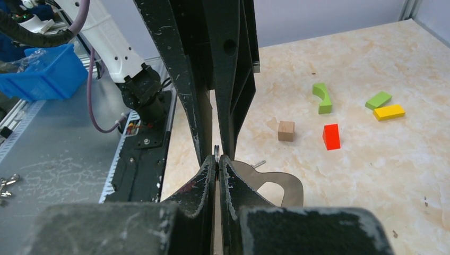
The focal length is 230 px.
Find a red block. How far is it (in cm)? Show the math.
Pixel: (330, 135)
Edge pixels: (329, 125), (332, 149)
Apparent span = sqrt((332 - 329)^2 + (149 - 125)^2) = 24 px
Actual span: about 4.8 cm
Distance from the camera = focal length * actual span / apparent span = 230 * 4.8 / 24 = 46.0 cm
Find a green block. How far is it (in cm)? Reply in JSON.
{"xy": [375, 103], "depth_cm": 47.9}
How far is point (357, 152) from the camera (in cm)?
42.9
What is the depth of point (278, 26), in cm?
73.3
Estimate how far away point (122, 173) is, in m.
0.499
